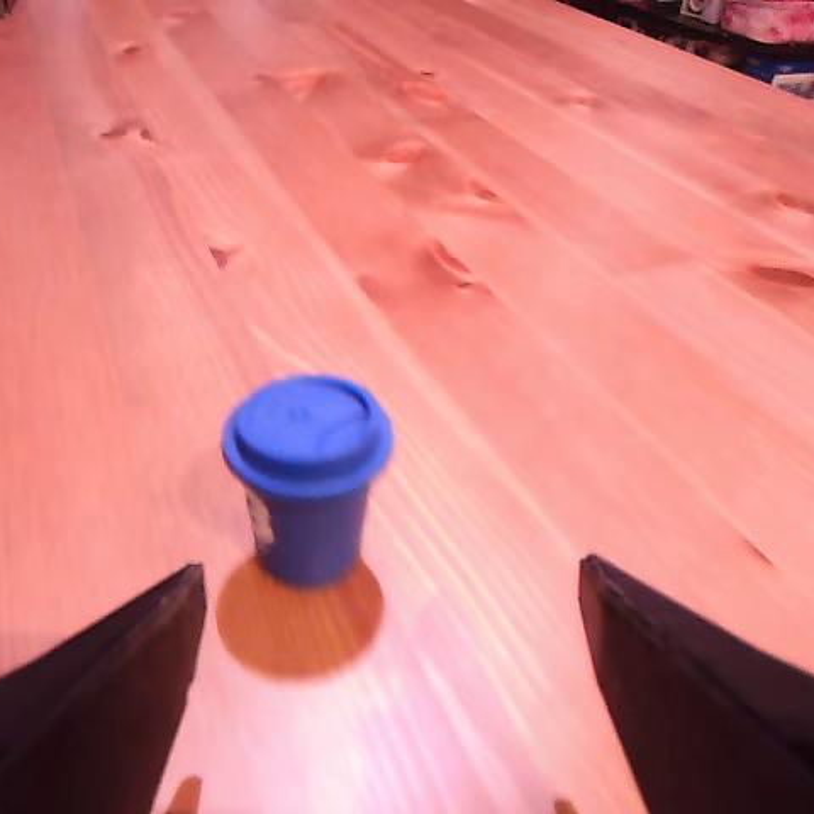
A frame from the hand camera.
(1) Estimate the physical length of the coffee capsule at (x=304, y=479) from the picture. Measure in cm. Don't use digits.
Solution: Five centimetres
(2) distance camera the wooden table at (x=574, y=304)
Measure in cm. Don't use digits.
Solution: Twenty-nine centimetres
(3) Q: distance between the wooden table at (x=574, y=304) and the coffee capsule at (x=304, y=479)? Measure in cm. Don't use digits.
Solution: Seventeen centimetres
